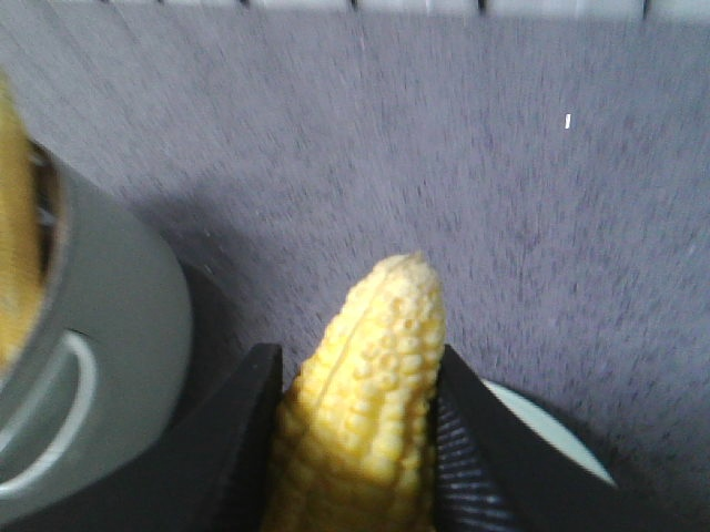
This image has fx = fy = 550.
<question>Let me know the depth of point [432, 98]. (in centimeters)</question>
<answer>41.9 cm</answer>
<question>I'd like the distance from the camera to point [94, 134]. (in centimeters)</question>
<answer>50.9 cm</answer>
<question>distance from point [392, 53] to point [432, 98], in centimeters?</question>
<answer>6.6 cm</answer>
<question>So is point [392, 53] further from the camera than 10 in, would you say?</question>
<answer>yes</answer>
